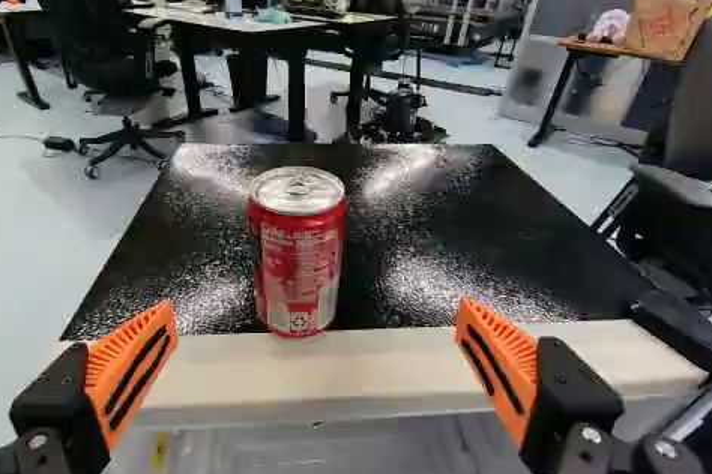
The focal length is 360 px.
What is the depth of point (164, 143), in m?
2.460
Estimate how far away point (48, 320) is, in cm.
121.5
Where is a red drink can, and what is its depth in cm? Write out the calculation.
Pixel: (296, 252)
Edge pixels: (257, 252), (341, 252)
Size in pixels = 341 − 257 = 84 px
True size ≈ 5.0 cm
Distance from the camera = focal length × true size ÷ size in pixels = 360 × 5.0 ÷ 84 = 21.4 cm
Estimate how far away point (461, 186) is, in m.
0.436
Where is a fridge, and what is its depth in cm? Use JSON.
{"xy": [422, 359], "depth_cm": 23.0}
